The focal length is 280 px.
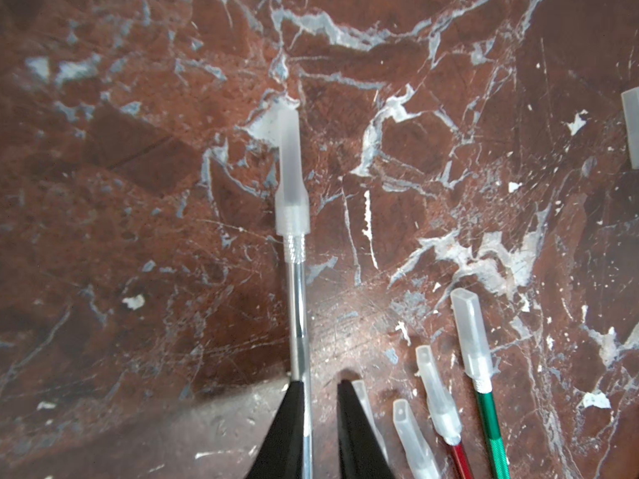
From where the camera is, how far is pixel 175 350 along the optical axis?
10.3 centimetres

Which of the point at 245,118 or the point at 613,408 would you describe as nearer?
the point at 245,118

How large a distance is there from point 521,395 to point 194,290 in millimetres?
179

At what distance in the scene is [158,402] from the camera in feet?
0.339

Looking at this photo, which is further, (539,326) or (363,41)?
(539,326)

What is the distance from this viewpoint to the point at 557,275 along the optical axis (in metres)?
0.152

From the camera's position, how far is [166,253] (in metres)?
0.099

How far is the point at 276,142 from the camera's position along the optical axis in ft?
0.343

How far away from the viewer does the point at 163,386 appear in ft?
0.339

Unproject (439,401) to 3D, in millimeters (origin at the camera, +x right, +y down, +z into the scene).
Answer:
(53, 67, 125)

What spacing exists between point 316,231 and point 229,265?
0.036 m

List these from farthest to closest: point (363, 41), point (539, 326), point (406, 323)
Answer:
point (539, 326) → point (406, 323) → point (363, 41)

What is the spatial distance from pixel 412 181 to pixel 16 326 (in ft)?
0.493

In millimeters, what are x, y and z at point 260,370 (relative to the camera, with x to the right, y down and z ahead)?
(-24, 49, 113)

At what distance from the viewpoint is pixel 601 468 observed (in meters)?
0.182

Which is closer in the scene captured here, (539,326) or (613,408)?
(539,326)

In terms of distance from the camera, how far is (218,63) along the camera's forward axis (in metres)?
0.096

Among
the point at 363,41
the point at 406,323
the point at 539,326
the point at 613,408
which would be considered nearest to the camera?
the point at 363,41

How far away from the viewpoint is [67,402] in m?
0.095

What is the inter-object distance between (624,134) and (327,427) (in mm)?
215

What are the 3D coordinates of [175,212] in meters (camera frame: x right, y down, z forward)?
(-0.051, -0.009, 0.098)

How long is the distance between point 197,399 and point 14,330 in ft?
0.202

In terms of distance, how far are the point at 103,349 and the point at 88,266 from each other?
28 millimetres
